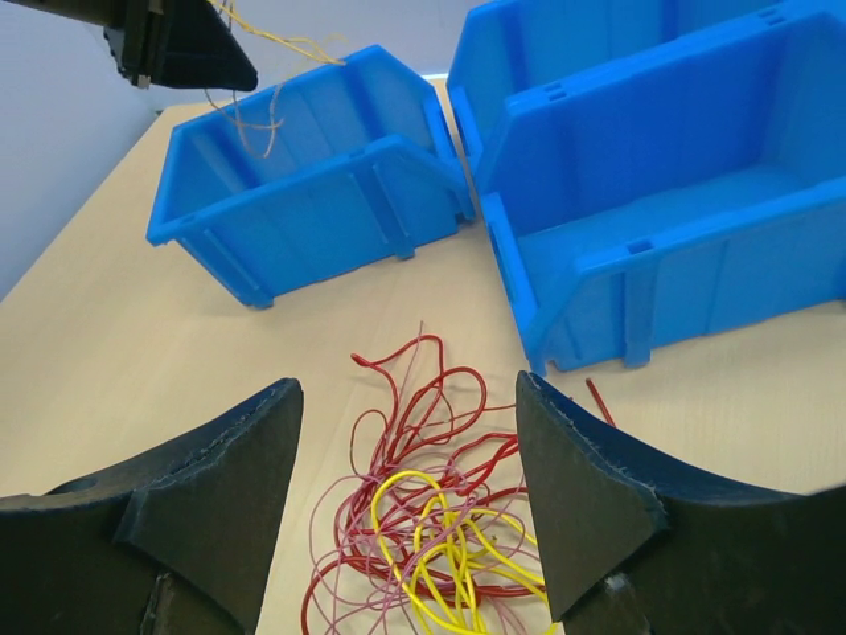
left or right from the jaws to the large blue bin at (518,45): right
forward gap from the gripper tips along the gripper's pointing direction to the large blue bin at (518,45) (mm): 390
